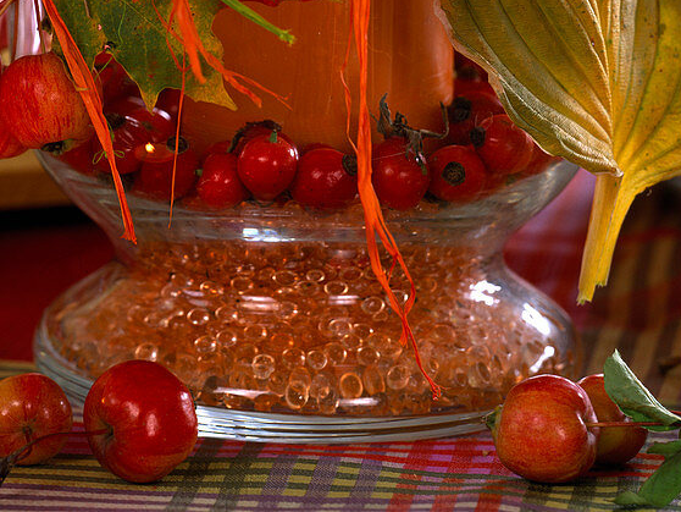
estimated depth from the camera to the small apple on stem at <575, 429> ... 52.5 centimetres
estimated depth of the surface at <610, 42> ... 56.0 centimetres
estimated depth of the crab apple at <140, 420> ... 52.9 centimetres
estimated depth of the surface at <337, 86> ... 55.8 centimetres
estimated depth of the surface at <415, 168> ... 55.1 centimetres
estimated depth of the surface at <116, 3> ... 54.5 centimetres
